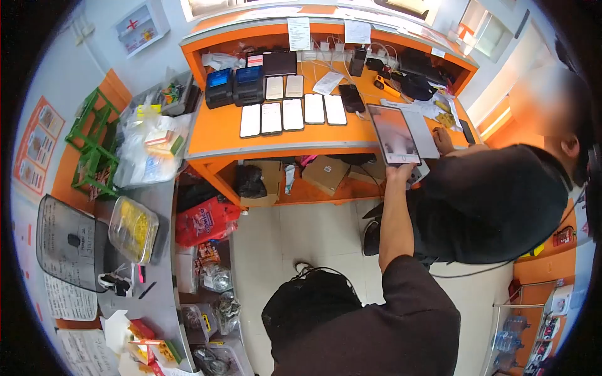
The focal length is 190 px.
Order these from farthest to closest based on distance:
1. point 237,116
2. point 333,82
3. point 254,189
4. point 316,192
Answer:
point 316,192
point 254,189
point 333,82
point 237,116

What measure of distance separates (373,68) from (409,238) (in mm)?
897

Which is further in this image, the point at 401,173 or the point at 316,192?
the point at 316,192

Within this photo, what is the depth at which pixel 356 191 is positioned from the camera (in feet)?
4.682

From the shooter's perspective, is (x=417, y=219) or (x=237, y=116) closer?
(x=417, y=219)

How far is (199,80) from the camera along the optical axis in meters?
0.652

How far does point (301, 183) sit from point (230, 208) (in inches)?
20.20

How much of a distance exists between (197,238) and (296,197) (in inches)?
29.62

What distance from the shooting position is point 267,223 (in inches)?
53.51

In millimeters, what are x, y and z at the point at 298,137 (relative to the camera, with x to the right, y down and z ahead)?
(-29, -203, 682)

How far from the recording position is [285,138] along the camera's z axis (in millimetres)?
671

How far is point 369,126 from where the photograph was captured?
0.704m

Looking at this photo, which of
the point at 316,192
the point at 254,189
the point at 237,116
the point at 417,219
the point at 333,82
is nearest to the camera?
the point at 417,219

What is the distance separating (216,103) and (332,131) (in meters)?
0.495

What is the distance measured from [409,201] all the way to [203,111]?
2.769 feet

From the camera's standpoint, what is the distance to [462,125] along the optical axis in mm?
722

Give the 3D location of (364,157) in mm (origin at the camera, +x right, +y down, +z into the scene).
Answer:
(394, -248, 1255)

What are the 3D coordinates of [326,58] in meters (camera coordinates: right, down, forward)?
(0.100, -0.703, 0.822)

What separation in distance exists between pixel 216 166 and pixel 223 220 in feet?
1.837

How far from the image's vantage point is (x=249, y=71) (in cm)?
66.4

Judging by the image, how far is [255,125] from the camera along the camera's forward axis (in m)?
0.673

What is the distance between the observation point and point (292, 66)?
769 millimetres
